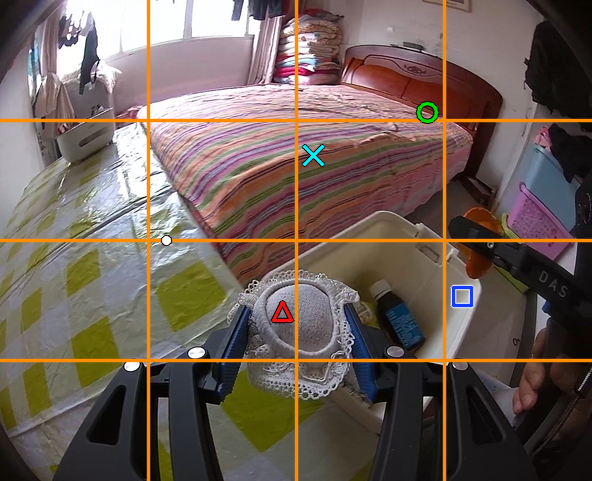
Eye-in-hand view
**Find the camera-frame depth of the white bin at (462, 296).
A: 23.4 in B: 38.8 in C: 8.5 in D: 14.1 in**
C

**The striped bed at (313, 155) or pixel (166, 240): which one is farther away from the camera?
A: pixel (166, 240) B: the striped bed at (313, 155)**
B

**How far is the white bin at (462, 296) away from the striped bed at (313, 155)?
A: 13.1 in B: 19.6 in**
A

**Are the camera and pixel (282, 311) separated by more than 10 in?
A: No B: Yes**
A

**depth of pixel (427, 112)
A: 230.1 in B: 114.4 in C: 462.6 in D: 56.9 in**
D

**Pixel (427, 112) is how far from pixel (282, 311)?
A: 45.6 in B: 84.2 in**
B

